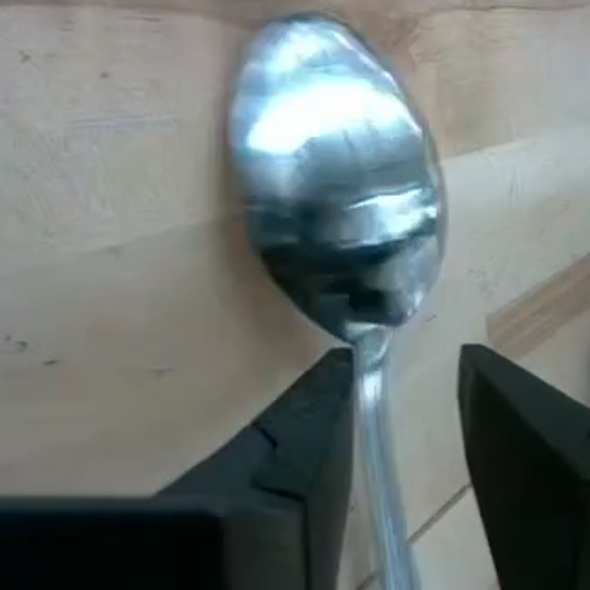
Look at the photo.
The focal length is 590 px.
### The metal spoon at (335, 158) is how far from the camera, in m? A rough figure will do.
0.10m.

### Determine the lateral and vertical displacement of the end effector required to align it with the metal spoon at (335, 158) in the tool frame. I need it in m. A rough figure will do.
Left 0.01m; up 0.04m.

